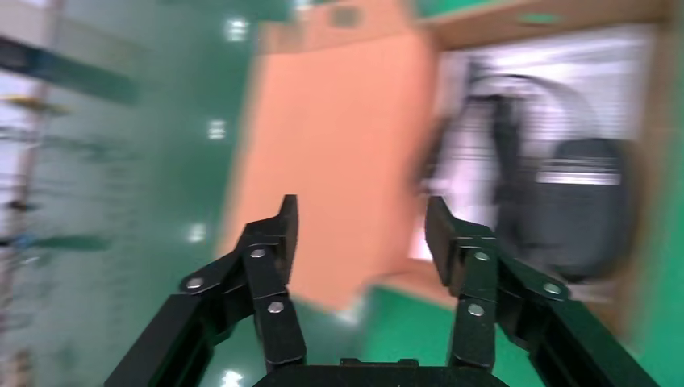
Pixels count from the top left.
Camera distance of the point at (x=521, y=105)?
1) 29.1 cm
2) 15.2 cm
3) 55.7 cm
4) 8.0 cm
1

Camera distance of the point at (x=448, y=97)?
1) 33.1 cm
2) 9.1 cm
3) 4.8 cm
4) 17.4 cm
1

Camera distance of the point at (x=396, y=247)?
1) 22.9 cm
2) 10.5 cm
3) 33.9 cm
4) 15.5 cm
3

